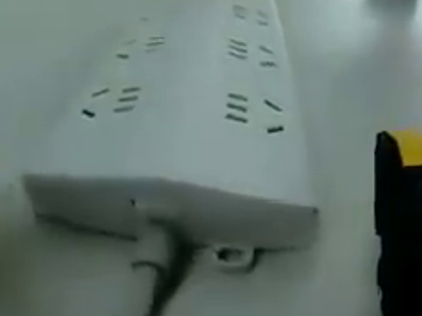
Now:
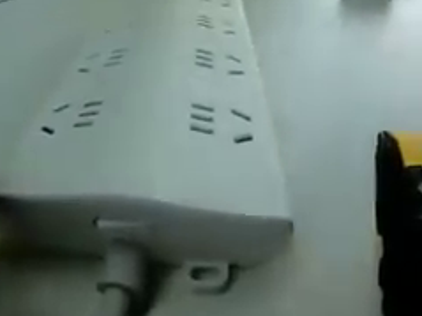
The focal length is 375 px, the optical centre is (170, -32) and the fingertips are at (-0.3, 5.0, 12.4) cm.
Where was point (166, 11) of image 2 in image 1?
[201, 0]
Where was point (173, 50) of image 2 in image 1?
[208, 39]
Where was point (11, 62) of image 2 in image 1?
[44, 45]
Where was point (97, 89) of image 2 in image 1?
[135, 75]
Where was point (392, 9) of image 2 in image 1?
[418, 8]
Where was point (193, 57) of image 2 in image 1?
[227, 47]
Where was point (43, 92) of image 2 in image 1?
[82, 76]
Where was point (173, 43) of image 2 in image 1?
[208, 32]
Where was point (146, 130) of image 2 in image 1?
[185, 117]
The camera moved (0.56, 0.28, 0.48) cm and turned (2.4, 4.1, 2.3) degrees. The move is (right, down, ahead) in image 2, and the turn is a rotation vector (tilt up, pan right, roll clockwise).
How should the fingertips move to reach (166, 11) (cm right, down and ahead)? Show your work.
Match in image 1: (201, 0)
Lens distortion: small
Without the rotation = (201, 0) rotated by (-2.4, -4.1, -2.3) degrees = (176, 15)
Parallax in x = 176 - 166 = 10 px
Pixels from centre = 176 - 170 = 6 px
Depth = (focal length × move right - pixels from centre × move ahead) / parallax = (375 × 0.56 - 6 × 0.48) / 10 = (210 - 2.88) / 10 = 207.12 / 10 = 20.7 cm
Right of the camera = (x - centre x) × depth / focal length = (166 - 170) × 20.7 / 375 = -0.2 cm
Down from the camera = (y - centre y) × depth / focal length = (11 - (-32)) × 20.7 / 375 = 2.4 cm
From the fingertips = (right, down, depth) - fingertips = (-0.2, 2.4, 20.7) - (-0.3, 5.0, 12.4) = (0.1, -2.6, 8.3) cm
Would the fingertips close on that exact spot? no
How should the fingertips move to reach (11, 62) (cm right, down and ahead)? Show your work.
Match in image 1: (44, 45)
Lens distortion: too large to triangulate
Depth ≈ 21.7 cm
Right of the camera ≈ -10.1 cm
Down from the camera ≈ 5.9 cm
From the fingertips = (right, down, depth) - fingertips = (-10.1, 5.9, 21.7) - (-0.3, 5.0, 12.4) = (-9.8, 0.9, 9.3) cm
Would the fingertips close on that exact spot? no
